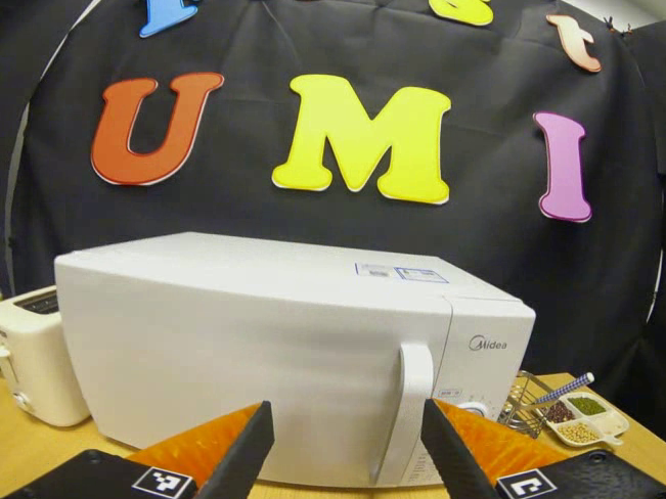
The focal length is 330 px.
Distance of the white microwave seen at (237, 352) from the lens?
[A] 211 millimeters
[B] 119 millimeters
A

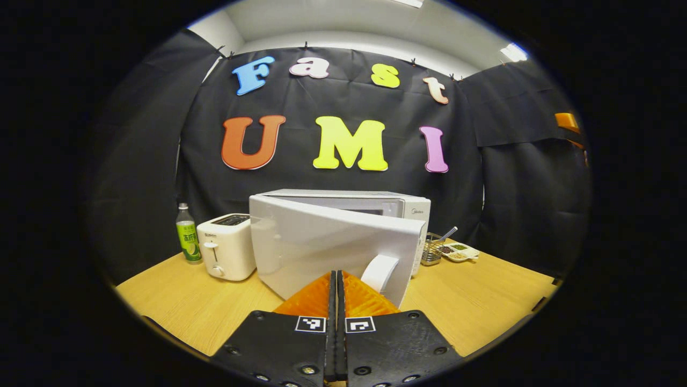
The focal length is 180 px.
Distance of the microwave oven seen at (321, 242) from the lens?
[A] 359 millimeters
[B] 186 millimeters
B

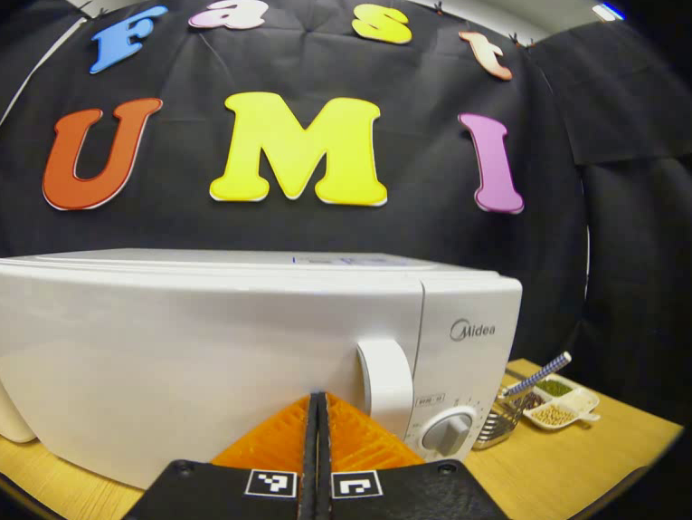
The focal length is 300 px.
Distance of point (428, 409) from the lens?
[A] 268 millimeters
[B] 958 millimeters
[C] 142 millimeters
[D] 507 millimeters
C

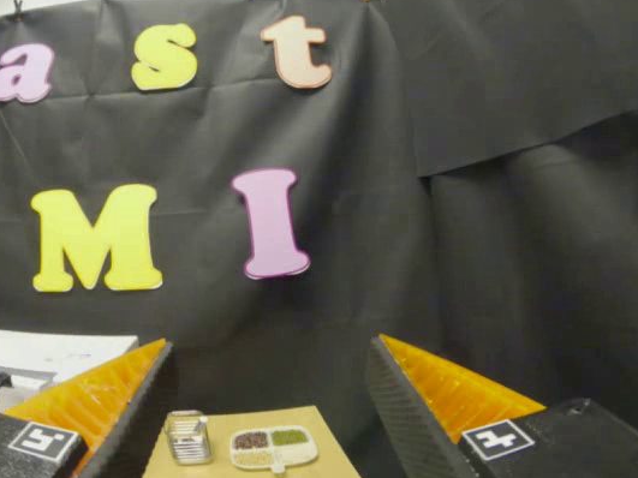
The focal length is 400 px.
Distance of point (401, 197) from the lens?
[A] 2098 millimeters
[B] 8409 millimeters
[C] 4200 millimeters
[D] 1048 millimeters
D

